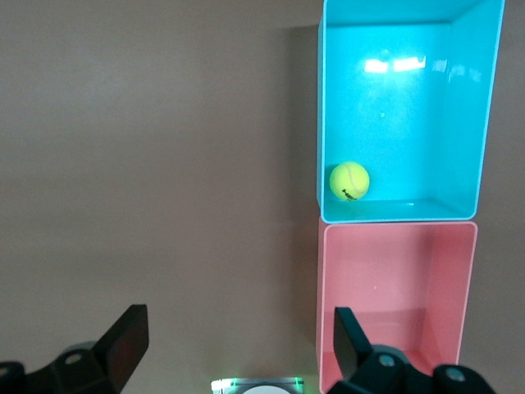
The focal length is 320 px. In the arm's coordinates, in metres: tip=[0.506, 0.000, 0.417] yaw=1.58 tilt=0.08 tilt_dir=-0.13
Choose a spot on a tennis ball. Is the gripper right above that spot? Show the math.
Tennis ball: pixel (349, 178)
Going straight down, the gripper lands at: (258, 185)
Error right in the picture ≈ 0.147 m
Error up in the picture ≈ 0.019 m
Picture right, in the arm's axes = (cos(yaw), sin(yaw)) = (cos(1.58), sin(1.58)) = (-0.009, 1.000)
Picture up, in the arm's axes = (-sin(yaw), cos(yaw)) = (-1.000, -0.009)
Move = error right × picture right + error up × picture up = 0.147 × (-0.009, 1.000) + 0.019 × (-1.000, -0.009) = (-0.020, 0.147) m
New position = tip + move = (0.506, 0.000) + (-0.020, 0.147) = (0.486, 0.147) m
Length of the move = √((-0.020)² + 0.147²) = 0.148 m
Lined up (within 0.02 m)? 0.148 ≥ 0.02, so no
